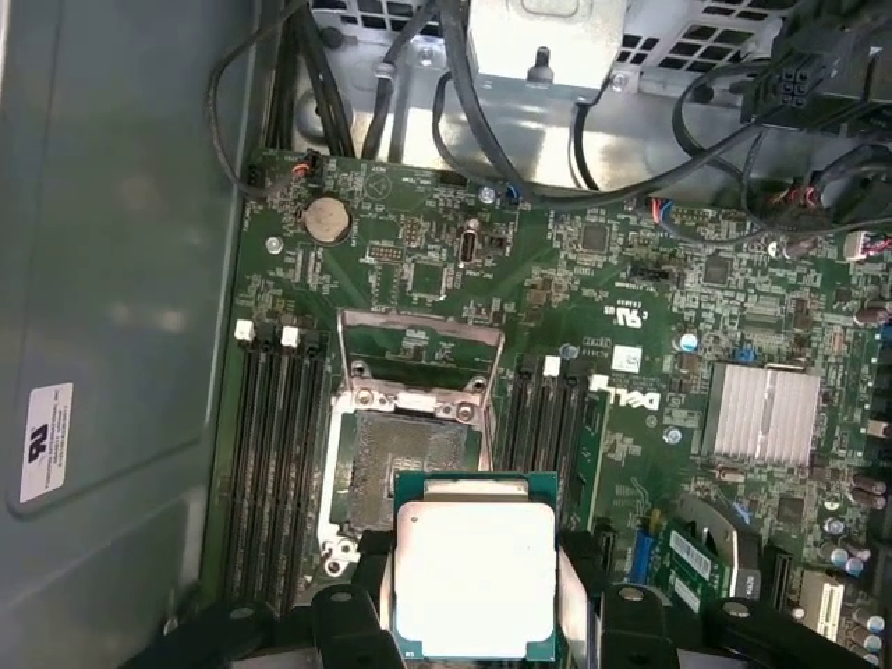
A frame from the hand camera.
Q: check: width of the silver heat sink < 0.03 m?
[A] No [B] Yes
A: A
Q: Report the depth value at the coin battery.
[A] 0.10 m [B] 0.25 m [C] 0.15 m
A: B
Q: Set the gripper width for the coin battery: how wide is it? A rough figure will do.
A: 0.02 m
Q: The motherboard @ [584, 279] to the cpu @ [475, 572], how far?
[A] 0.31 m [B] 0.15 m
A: B
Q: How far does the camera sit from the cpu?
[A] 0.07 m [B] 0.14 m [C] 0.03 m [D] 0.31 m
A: B
